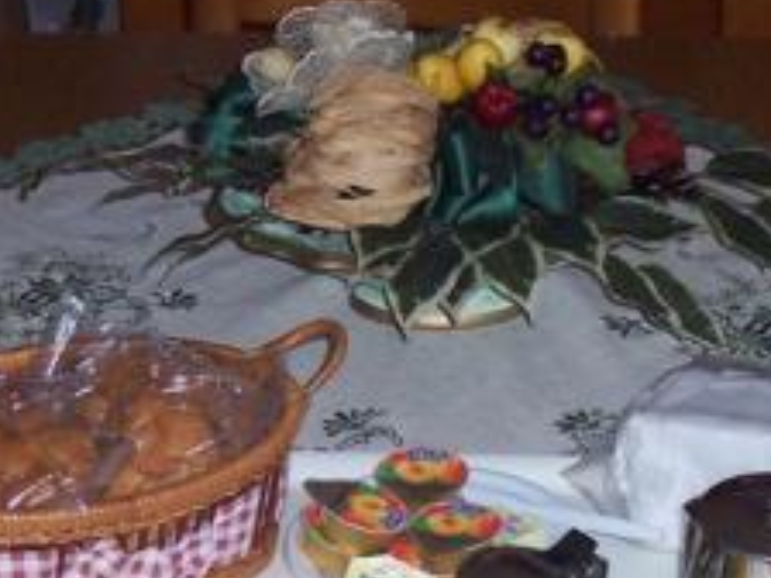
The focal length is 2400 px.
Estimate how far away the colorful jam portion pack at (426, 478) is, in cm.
130.0
